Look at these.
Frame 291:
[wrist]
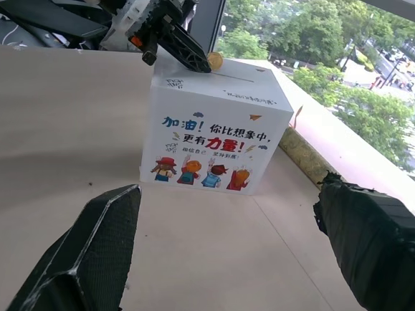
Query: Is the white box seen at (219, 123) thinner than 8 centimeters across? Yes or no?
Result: No.
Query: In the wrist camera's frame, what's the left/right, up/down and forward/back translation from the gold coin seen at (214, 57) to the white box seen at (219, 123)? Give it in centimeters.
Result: Right by 0.4 centimeters, down by 8.9 centimeters, back by 2.2 centimeters.
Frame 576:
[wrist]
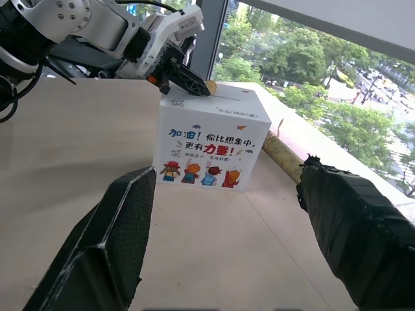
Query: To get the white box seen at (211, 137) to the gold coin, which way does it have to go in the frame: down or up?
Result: Up.
